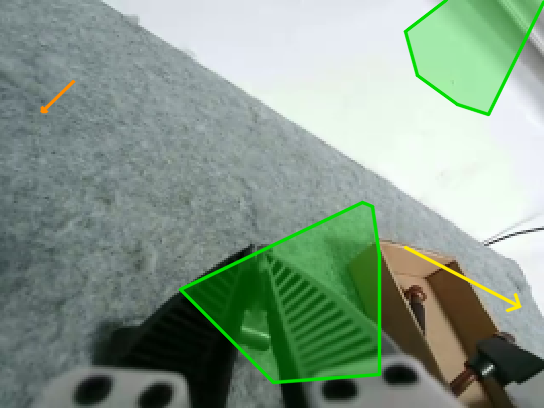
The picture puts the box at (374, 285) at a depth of 33.2 centimeters.
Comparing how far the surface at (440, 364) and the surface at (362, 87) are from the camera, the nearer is the surface at (440, 364).
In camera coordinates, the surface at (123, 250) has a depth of 22.6 centimeters.
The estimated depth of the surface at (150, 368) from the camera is 8.2 centimeters.
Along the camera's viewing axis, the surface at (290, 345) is 9.1 centimeters out.
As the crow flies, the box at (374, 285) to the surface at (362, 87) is 24.7 centimeters.
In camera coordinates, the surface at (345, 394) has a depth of 7.5 centimeters.
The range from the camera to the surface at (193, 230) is 26.9 centimeters.
